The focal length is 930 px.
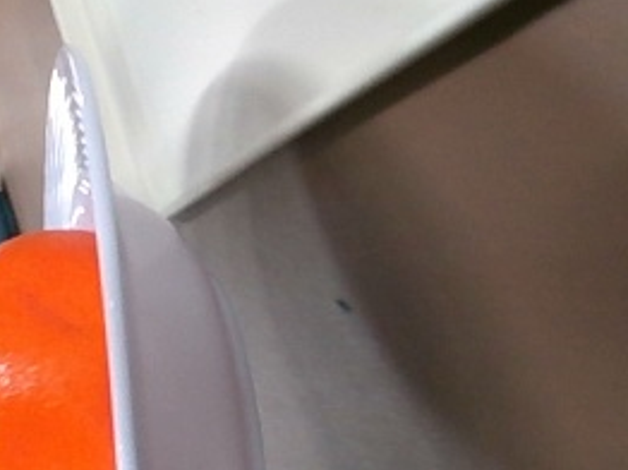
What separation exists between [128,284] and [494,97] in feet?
0.24

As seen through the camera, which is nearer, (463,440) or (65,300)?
(65,300)

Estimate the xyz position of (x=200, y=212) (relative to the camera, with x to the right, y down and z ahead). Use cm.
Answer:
(-4.3, -0.8, 34.4)

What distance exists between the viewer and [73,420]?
0.19 metres

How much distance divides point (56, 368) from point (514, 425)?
0.314 feet

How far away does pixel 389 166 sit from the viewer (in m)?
0.21

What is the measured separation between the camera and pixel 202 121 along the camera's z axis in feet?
0.98

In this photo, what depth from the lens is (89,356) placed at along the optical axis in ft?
0.62

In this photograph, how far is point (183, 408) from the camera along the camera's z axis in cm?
16.2

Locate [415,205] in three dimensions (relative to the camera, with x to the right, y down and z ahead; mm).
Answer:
(22, -6, 206)

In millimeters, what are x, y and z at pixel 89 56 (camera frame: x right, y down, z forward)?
(-97, -77, 394)

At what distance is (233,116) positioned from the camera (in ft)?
0.90

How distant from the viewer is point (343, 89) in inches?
8.14

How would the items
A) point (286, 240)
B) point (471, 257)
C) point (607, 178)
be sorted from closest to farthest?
point (607, 178) < point (471, 257) < point (286, 240)

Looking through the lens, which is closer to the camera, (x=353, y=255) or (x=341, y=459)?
(x=353, y=255)

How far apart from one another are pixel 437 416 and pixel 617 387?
66mm

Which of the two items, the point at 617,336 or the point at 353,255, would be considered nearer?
the point at 617,336

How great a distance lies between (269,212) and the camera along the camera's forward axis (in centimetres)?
28.3

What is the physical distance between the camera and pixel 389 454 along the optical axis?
0.25m

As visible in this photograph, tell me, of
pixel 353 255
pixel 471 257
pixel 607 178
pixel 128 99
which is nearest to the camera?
pixel 607 178

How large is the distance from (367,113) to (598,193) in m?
0.07

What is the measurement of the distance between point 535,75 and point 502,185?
0.02 metres

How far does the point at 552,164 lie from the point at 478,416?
0.07m
